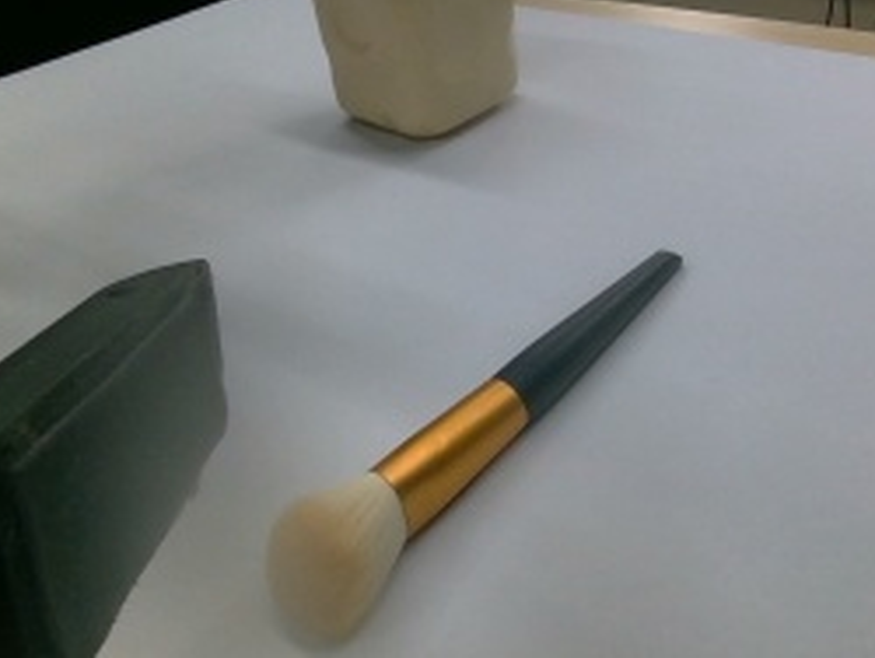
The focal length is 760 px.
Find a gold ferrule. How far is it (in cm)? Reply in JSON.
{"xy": [428, 470], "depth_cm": 19.3}
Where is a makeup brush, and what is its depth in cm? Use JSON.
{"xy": [344, 526], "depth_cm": 17.1}
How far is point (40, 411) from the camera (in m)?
0.060
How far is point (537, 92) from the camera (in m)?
0.426
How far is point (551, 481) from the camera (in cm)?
20.6
